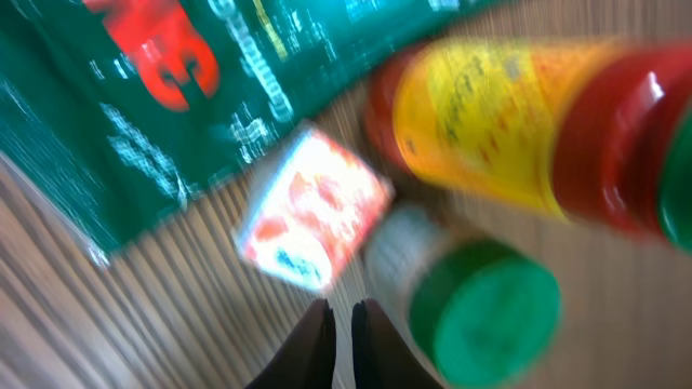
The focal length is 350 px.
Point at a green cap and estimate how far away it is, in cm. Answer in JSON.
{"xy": [483, 317], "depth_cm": 14.8}
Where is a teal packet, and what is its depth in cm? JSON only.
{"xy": [159, 88], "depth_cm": 14.4}
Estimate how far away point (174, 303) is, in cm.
18.9
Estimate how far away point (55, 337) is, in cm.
17.5
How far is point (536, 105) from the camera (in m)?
0.104
